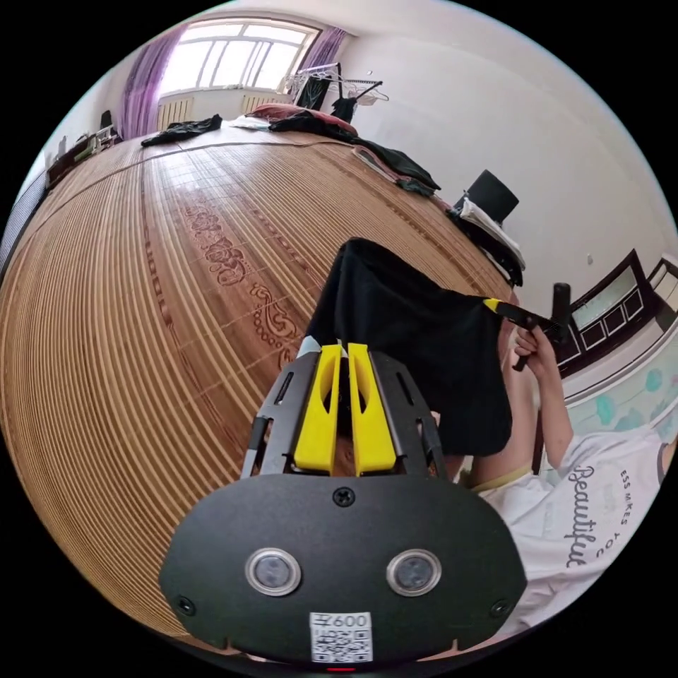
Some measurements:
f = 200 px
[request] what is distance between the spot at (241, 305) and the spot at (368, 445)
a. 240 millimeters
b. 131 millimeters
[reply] a.
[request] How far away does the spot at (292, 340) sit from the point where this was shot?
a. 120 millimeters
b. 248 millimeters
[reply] b.
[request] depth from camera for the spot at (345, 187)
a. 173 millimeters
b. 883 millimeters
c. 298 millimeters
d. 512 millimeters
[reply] d.
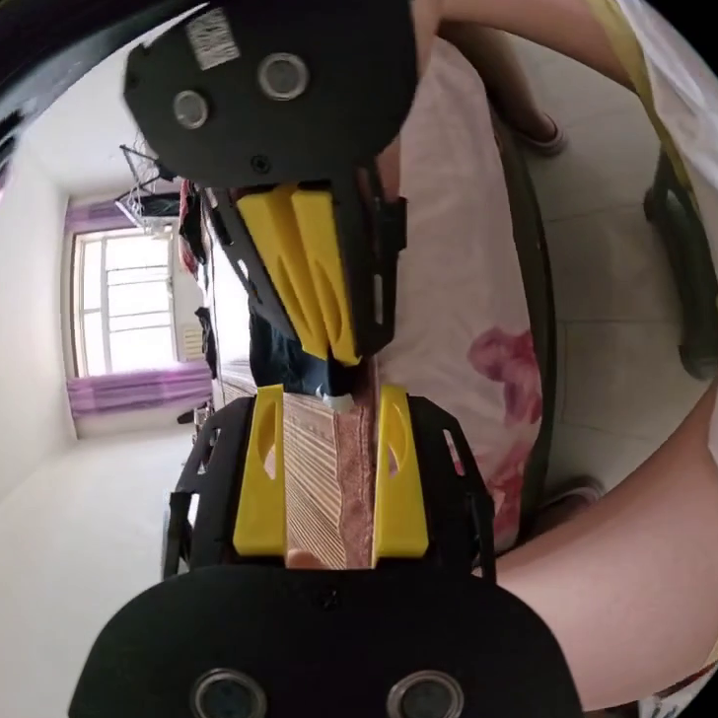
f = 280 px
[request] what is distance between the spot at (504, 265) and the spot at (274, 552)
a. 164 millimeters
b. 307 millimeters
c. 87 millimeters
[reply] b.
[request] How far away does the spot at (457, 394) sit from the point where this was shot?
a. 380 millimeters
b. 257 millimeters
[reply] b.
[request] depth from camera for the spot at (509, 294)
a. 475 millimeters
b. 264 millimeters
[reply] b.
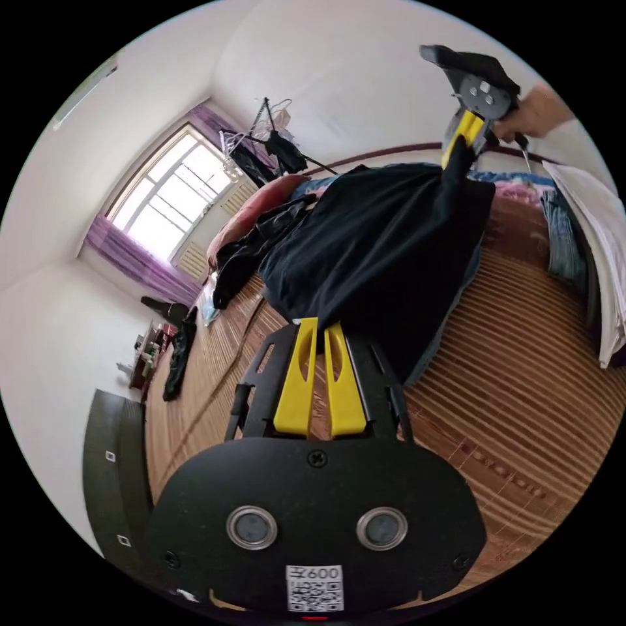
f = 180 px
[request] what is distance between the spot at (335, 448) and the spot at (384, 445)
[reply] 16 millimeters
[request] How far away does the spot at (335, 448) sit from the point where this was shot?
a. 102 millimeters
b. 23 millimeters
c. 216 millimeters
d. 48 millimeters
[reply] d.
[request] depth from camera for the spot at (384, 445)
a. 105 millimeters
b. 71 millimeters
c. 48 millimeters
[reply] c.
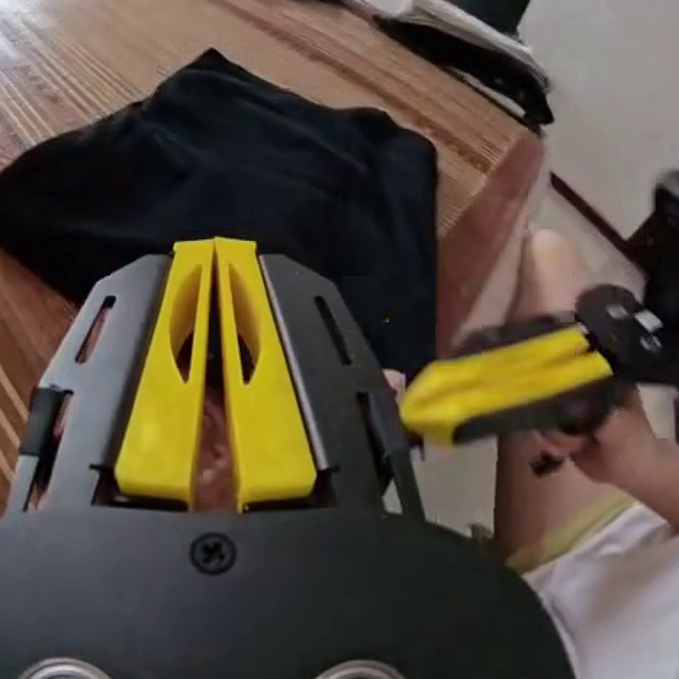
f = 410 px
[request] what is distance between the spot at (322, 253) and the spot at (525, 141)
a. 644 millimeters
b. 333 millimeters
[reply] a.
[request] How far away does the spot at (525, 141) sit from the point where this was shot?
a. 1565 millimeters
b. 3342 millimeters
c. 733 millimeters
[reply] c.
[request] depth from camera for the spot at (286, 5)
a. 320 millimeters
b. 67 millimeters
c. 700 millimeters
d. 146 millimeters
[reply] c.
